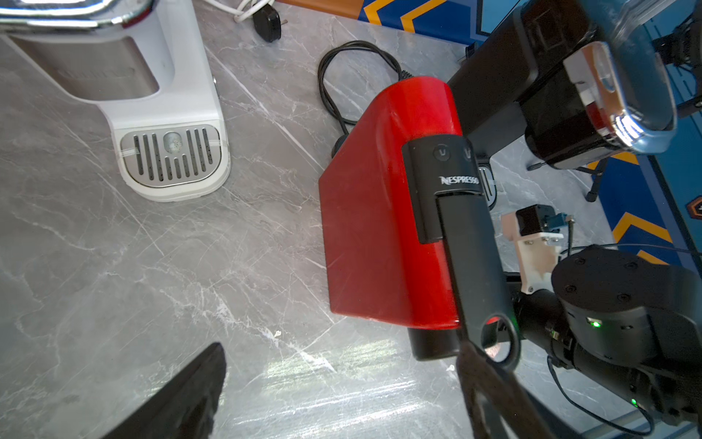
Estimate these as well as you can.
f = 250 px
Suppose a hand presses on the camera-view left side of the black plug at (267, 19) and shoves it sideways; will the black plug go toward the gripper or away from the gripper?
Toward the gripper.
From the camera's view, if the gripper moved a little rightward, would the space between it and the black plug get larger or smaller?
Larger.
